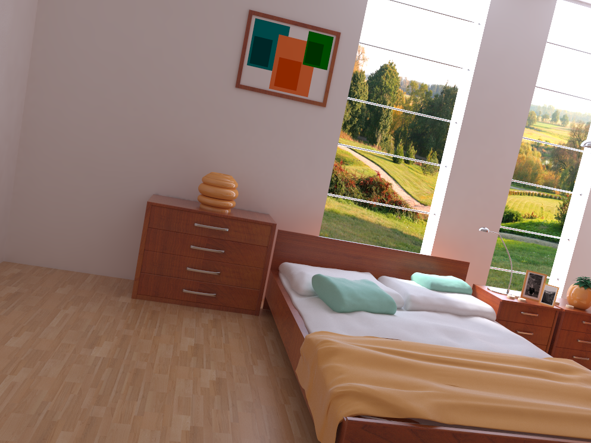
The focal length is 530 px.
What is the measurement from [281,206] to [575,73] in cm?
406

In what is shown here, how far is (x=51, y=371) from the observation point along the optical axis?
2.19 metres

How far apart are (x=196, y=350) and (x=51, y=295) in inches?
39.9

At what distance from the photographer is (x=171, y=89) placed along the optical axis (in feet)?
11.6

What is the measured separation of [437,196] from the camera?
4.09 meters

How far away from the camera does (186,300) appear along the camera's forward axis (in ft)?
11.0

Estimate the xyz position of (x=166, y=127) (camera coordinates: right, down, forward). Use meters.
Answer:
(-0.87, -0.64, 3.56)

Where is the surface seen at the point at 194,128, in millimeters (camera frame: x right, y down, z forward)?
(-689, -631, 3594)

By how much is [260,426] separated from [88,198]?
215 centimetres

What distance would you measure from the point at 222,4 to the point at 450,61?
10.8 ft

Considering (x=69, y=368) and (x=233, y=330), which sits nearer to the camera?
(x=69, y=368)

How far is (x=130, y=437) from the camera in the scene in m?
1.84

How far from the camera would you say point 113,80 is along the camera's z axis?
3458 mm

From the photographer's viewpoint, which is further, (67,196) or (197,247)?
(67,196)

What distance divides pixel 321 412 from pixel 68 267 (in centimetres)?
240

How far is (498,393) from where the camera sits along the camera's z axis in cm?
206

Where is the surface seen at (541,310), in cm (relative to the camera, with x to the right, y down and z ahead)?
(162, 59, 348)

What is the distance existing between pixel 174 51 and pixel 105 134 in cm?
72

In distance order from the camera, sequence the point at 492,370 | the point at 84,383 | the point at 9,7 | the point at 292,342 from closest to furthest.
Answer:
the point at 84,383, the point at 492,370, the point at 292,342, the point at 9,7

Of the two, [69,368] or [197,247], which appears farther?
[197,247]

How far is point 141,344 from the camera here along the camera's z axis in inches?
104

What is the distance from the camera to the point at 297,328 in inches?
99.3

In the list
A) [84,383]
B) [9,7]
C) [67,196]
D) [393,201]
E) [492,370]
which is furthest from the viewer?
[393,201]
